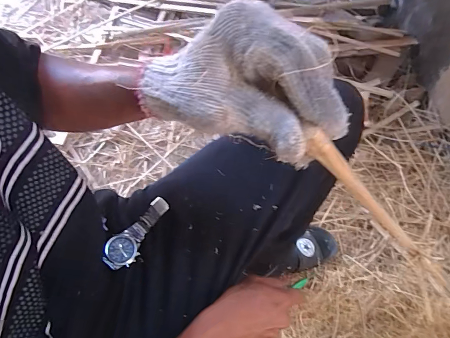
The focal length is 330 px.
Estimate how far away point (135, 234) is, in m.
0.407
